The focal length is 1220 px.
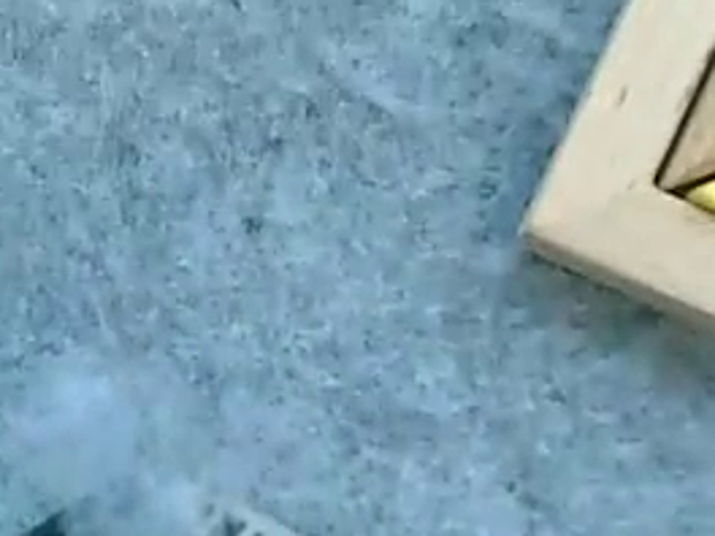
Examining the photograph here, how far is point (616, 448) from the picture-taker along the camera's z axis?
0.130 meters

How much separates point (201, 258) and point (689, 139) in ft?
0.167

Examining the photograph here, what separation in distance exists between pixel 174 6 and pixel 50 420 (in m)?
0.048

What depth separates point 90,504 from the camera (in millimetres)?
128

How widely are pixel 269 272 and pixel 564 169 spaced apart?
32mm

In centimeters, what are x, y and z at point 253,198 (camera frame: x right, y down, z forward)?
(-1.1, -0.8, 13.4)

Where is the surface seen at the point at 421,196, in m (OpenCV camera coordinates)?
(0.007, -0.008, 0.133)

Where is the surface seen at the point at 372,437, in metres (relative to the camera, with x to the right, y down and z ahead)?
(0.002, 0.018, 0.131)

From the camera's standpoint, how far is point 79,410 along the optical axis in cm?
13.1

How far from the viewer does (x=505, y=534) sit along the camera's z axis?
0.129 meters

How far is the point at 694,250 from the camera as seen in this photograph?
0.407 ft

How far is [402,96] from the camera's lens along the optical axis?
0.135 meters

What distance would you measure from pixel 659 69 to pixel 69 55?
0.205 feet

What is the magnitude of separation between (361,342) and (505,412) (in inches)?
0.66

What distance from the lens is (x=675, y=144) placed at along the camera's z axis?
0.126 meters

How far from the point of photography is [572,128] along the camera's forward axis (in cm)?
12.6

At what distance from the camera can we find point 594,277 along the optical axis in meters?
0.127

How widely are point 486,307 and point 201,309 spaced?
1.20 inches
